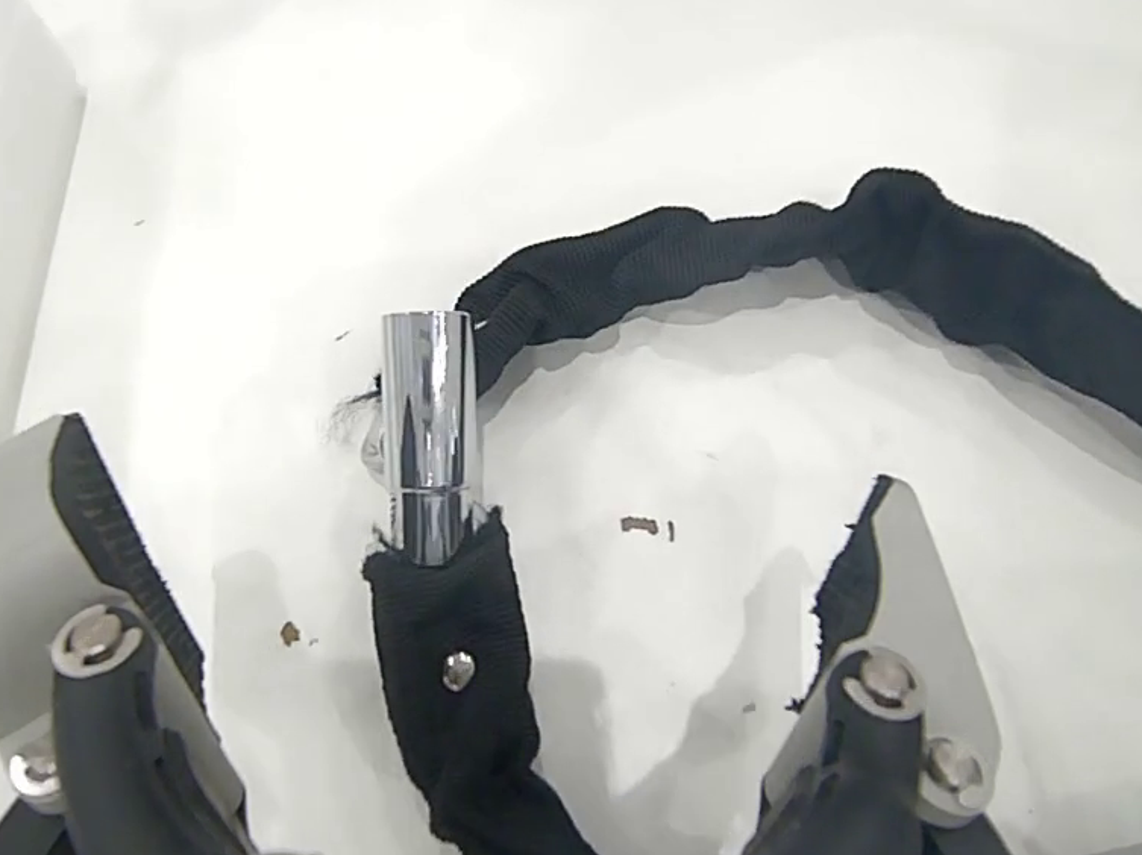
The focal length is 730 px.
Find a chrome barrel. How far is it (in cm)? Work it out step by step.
Position in the image: (426, 428)
Edges: (381, 442), (479, 434)
Apparent size = sqrt((479 - 381)^2 + (442 - 434)^2) = 98 px
Actual size ≈ 1.7 cm
Depth = focal length * actual size / apparent size = 730 * 1.7 / 98 = 12.7 cm
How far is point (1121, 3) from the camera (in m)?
0.20
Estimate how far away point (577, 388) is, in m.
0.17
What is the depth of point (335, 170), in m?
0.21
